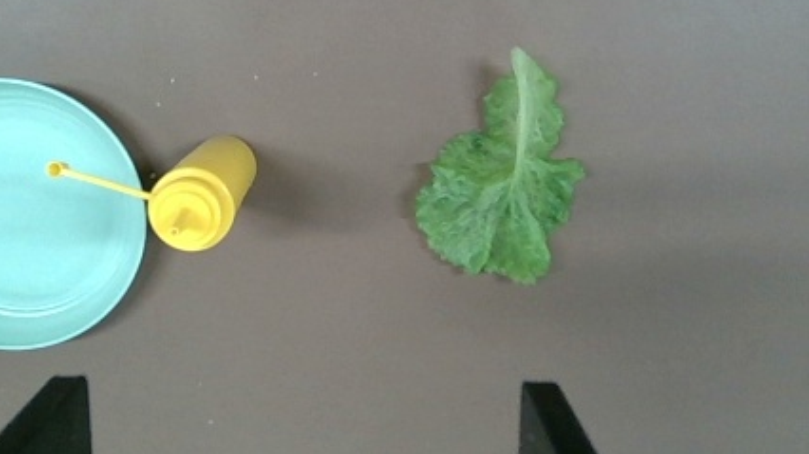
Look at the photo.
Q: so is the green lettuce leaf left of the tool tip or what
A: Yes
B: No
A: B
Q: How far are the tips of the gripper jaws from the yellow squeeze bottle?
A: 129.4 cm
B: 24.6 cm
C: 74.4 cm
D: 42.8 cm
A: B
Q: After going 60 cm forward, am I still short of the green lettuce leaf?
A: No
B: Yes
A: A
